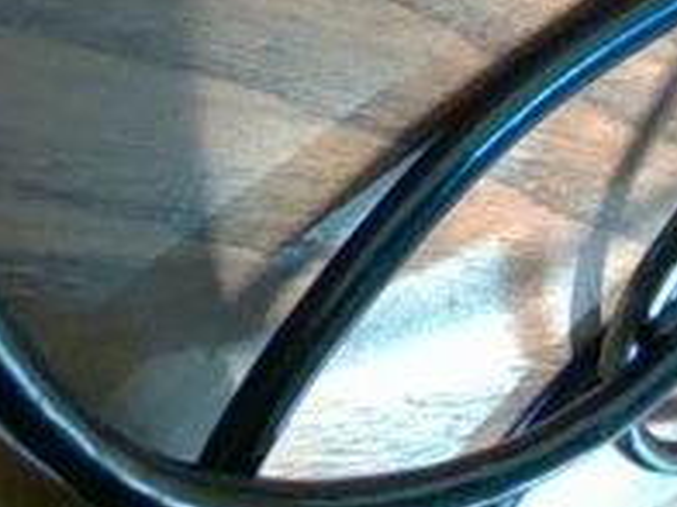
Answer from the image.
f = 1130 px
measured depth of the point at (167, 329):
8 cm
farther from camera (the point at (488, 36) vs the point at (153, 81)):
The point at (488, 36)
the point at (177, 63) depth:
7 cm
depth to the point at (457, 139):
9 cm
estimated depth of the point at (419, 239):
9 cm
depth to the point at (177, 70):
7 cm
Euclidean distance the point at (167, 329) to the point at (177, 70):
2 cm
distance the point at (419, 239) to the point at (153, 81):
3 cm
